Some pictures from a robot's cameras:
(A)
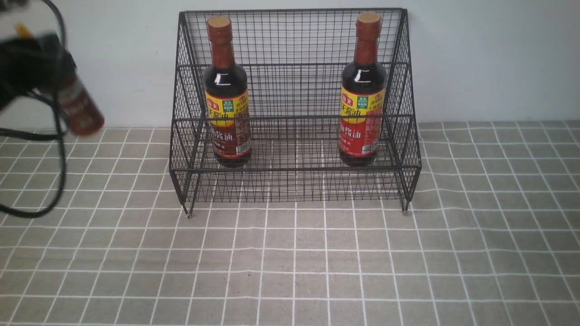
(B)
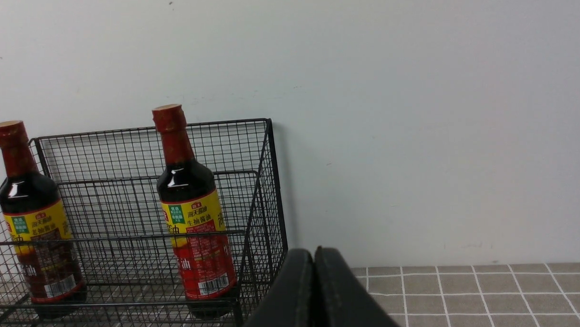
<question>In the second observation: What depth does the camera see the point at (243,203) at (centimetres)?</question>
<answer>It's about 64.1cm away.</answer>
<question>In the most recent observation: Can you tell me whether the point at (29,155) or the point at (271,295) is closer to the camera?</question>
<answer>The point at (271,295) is nearer.</answer>
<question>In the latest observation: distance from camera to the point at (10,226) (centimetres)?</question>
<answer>I'd say 52.5cm.</answer>
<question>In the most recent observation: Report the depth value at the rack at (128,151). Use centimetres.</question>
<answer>The camera is 64.1cm from the rack at (128,151).</answer>
